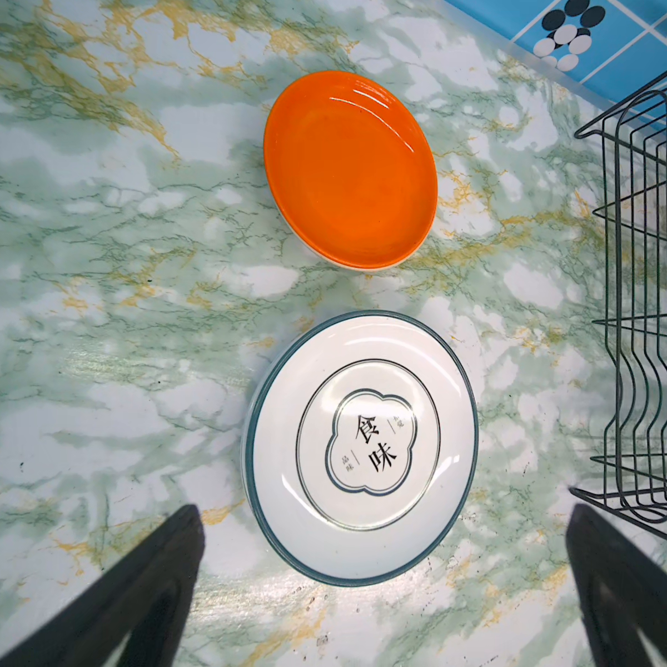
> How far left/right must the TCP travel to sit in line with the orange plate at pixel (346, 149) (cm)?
left 2.6
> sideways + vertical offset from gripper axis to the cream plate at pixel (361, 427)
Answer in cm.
left 1.2, down 11.2
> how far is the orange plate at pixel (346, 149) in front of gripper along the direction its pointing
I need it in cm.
28.3
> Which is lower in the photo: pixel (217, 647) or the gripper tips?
pixel (217, 647)
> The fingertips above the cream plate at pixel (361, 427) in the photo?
no
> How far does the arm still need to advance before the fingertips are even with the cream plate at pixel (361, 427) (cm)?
15.4
